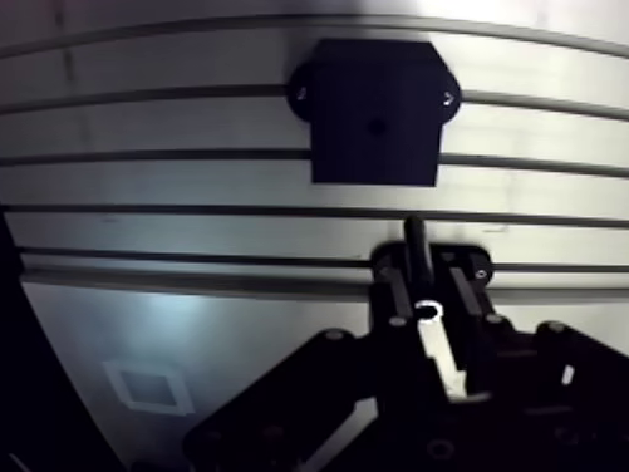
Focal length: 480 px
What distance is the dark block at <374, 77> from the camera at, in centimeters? About 24.7cm.
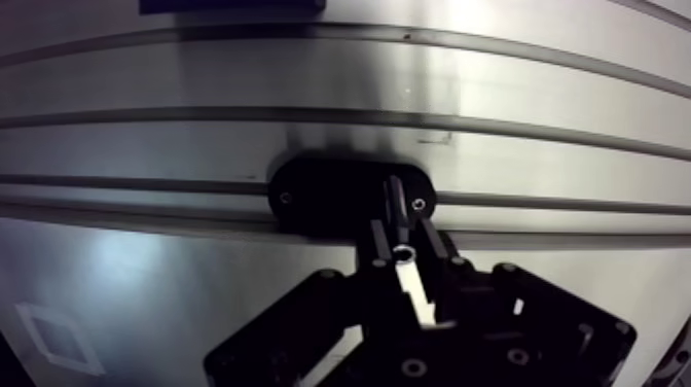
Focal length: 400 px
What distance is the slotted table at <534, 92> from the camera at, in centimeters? About 21.3cm.
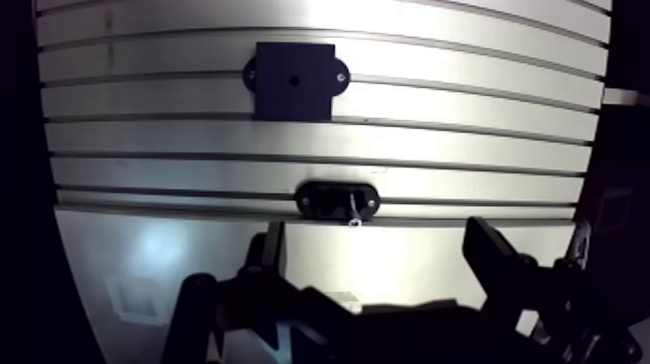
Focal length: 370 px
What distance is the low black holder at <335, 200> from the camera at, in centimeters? About 45.0cm.
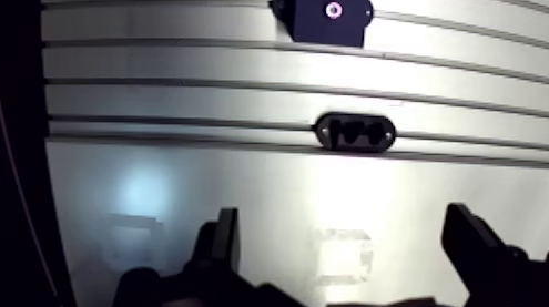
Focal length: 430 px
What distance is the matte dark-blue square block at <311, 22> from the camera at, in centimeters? About 41.8cm.
